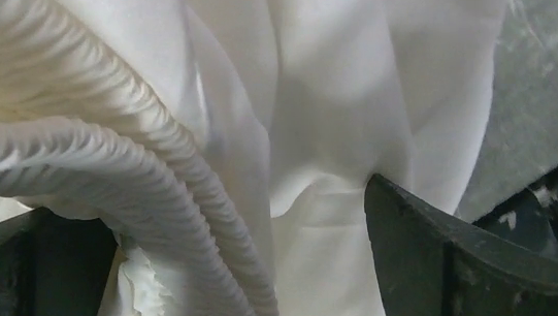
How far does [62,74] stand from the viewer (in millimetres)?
79

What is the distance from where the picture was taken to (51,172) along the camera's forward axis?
76mm

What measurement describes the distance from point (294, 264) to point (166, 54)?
0.102 m

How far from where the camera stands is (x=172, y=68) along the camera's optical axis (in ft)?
0.299

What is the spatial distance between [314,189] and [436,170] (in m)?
0.048

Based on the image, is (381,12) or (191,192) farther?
(381,12)

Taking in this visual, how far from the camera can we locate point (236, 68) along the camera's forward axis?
12.0 cm

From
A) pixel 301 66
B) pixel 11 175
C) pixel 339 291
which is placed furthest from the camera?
pixel 339 291

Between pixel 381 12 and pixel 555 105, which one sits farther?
pixel 555 105

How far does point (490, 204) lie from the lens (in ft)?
0.657

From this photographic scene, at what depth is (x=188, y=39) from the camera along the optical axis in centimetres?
9.2

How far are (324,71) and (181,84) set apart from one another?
52 millimetres

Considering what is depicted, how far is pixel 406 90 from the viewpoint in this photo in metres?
0.147

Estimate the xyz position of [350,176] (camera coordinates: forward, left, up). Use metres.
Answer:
(0.150, -0.023, -0.006)

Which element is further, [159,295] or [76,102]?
[159,295]

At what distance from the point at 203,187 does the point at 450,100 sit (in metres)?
0.098

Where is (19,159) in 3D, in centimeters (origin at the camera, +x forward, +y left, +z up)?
(6.8, 4.1, 0.0)

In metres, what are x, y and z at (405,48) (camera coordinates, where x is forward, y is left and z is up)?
(0.141, -0.040, 0.035)

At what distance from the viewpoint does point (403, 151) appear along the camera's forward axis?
0.151 meters

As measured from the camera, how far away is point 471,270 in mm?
77

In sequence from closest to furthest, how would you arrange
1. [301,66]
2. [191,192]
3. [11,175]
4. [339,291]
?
[11,175] < [191,192] < [301,66] < [339,291]

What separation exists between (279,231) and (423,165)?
2.24 inches

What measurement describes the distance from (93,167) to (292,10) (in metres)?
0.072
